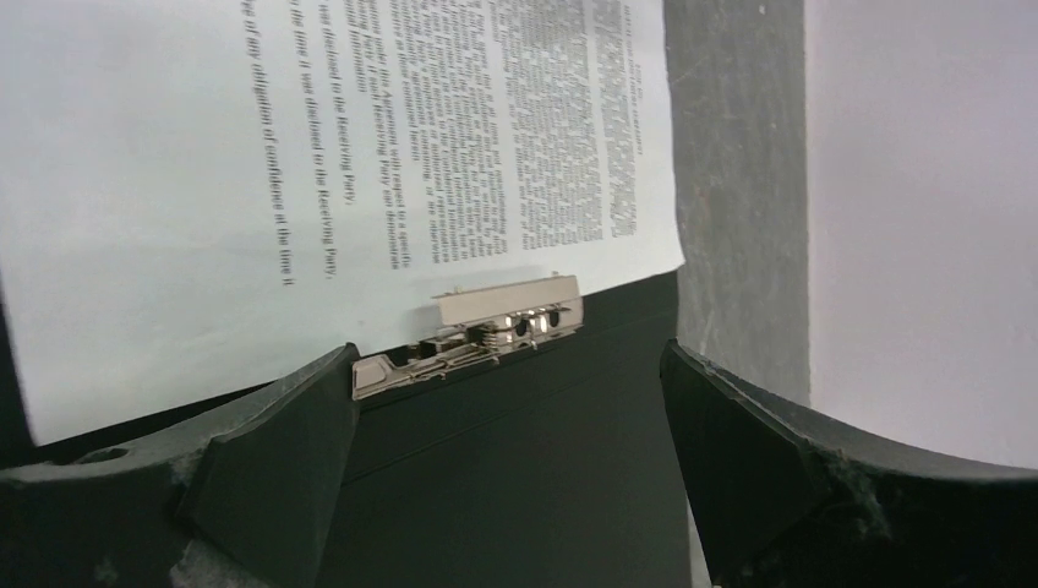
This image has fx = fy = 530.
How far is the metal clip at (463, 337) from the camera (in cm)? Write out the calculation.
Actual size ≈ 2.7 cm
Edge pixels: (450, 292), (472, 364)
Size in the image = √((472 − 450)² + (364 − 292)²) = 75 px
Distance from the camera = focal length × actual size ÷ size in the image = 530 × 2.7 ÷ 75 = 19.1 cm
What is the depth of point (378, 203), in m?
0.164
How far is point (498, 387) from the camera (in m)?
0.207
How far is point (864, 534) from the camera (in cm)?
6.3
